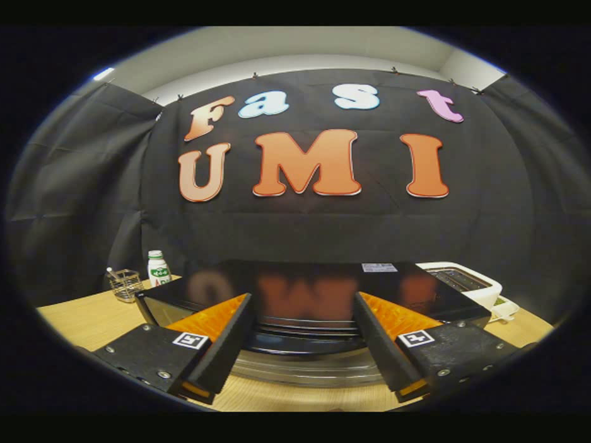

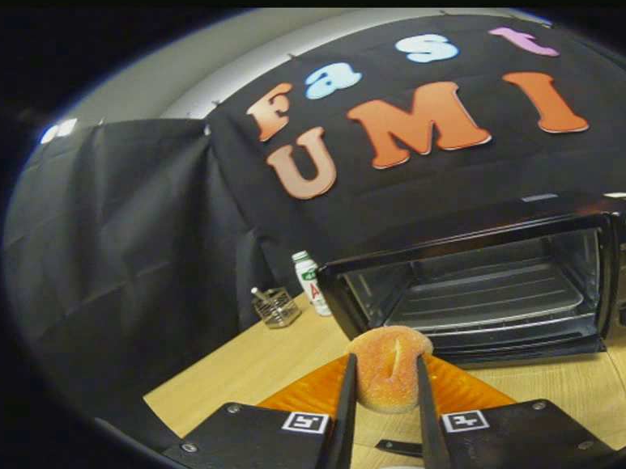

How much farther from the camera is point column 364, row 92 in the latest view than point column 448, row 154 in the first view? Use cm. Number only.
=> 19.3
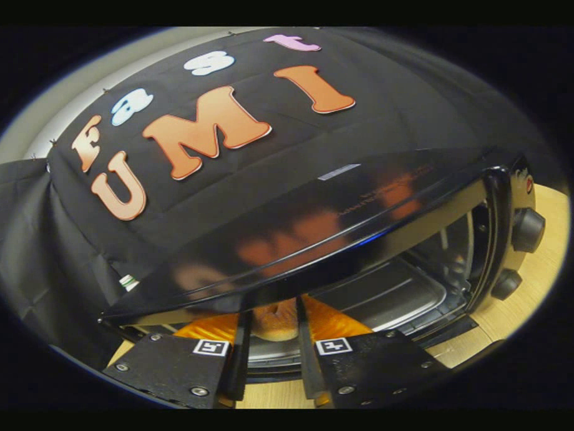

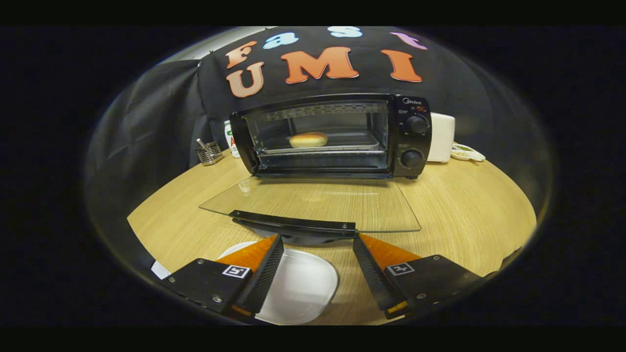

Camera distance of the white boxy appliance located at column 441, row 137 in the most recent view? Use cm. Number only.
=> 26.6
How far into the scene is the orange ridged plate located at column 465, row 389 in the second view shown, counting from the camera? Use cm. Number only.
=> 7.6
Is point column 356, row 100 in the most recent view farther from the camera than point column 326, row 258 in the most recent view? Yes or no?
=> yes
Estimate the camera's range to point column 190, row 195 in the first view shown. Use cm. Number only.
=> 85.8
